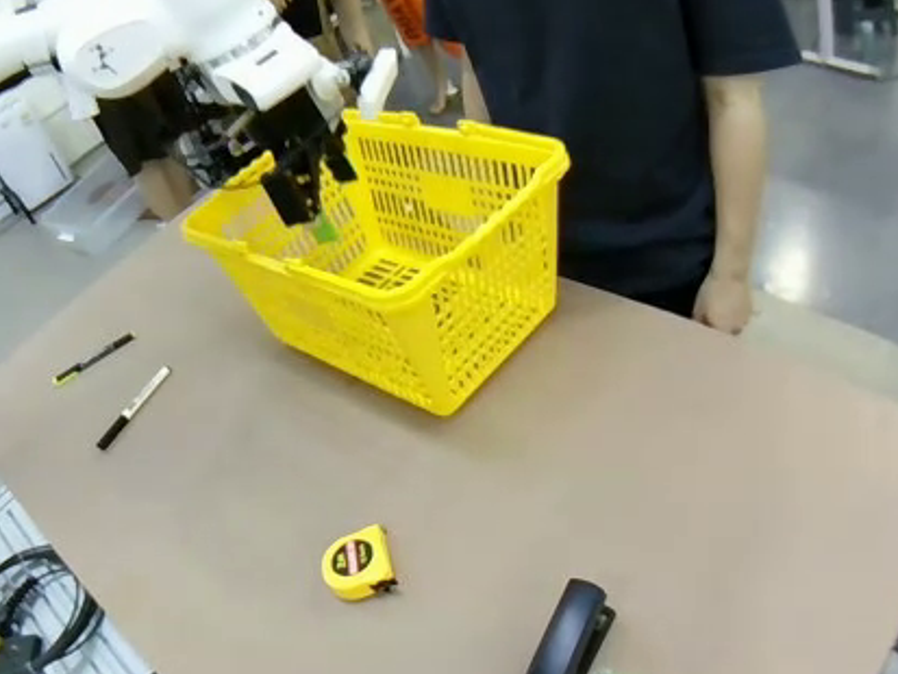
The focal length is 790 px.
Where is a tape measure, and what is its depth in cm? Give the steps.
Position in the image: (362, 564)
Endpoints: (322, 577), (390, 554)
Apparent size = sqrt((390 - 322)**2 + (577 - 554)**2) = 72 px
True size ~ 6.2 cm
Distance = focal length * true size / apparent size = 790 * 6.2 / 72 = 68.0 cm
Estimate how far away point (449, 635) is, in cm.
61.5
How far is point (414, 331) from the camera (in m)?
0.65
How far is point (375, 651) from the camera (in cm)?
62.9
